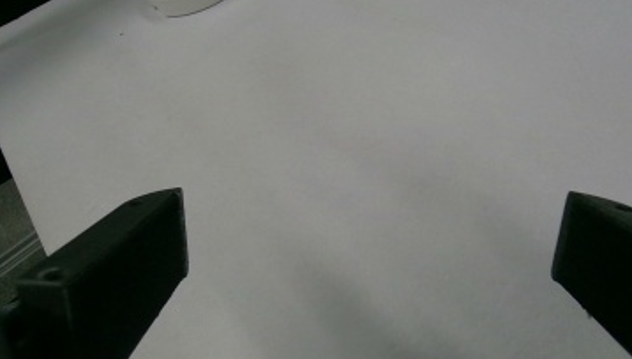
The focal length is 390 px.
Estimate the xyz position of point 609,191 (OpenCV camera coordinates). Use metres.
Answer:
(0.118, 0.005, 0.149)

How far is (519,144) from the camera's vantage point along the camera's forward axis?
0.17 meters

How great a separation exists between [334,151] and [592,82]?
132mm

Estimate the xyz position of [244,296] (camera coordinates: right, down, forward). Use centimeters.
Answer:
(-3.1, 5.1, 17.2)

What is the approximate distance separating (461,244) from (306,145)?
98 millimetres

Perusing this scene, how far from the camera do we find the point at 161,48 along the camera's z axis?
1.069 feet

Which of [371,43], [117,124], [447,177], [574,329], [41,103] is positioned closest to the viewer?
[574,329]

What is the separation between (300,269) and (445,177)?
0.08m

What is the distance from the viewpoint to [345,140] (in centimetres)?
20.7

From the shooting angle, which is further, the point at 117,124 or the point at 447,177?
the point at 117,124

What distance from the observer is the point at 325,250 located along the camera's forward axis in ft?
0.57

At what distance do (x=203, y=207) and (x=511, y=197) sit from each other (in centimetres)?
15.1

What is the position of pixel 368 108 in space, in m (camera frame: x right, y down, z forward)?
(0.030, -0.040, 0.216)

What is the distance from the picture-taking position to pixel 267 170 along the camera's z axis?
0.21 metres

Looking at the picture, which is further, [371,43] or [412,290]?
[371,43]

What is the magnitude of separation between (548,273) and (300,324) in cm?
9.7

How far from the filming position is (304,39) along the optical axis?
0.27m

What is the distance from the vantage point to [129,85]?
0.30 metres

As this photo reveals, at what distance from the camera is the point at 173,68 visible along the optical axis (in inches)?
11.86

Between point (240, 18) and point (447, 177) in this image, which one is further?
point (240, 18)

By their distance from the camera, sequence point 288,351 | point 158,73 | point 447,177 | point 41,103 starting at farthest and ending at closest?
point 41,103
point 158,73
point 447,177
point 288,351

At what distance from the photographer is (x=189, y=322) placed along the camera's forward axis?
0.17m

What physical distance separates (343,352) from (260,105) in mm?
157
